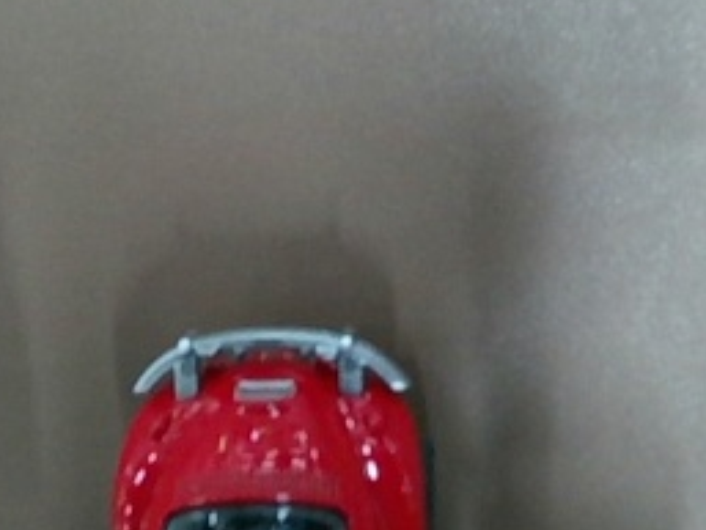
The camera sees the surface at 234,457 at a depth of 133 mm.
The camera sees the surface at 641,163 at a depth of 157 mm.
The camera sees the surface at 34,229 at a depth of 162 mm.
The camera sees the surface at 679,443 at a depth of 162 mm.
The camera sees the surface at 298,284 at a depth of 161 mm.
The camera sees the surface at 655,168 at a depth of 157 mm.
